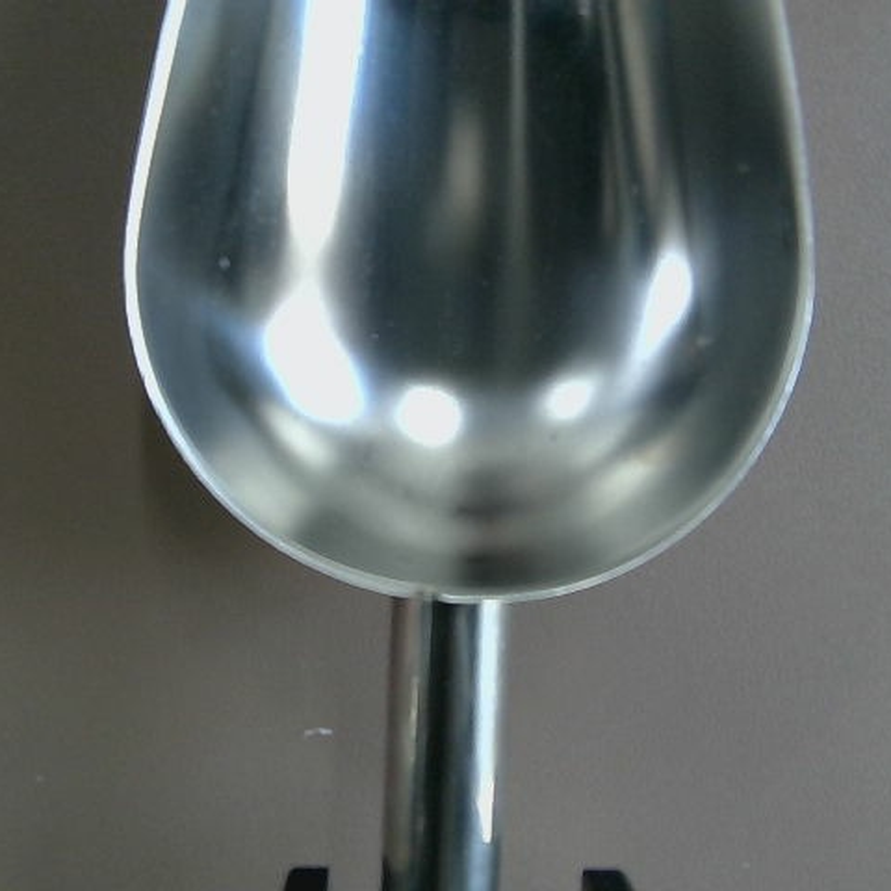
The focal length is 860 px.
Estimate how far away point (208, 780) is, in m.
0.181
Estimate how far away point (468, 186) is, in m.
0.139
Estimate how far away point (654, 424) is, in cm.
13.3
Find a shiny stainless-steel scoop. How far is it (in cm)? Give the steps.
Location: (472, 255)
Endpoints: (177, 445), (761, 445)
Apparent size = 761 − 177 = 584 px
Actual size ≈ 8.7 cm
Distance = focal length × actual size / apparent size = 860 × 8.7 / 584 = 12.8 cm
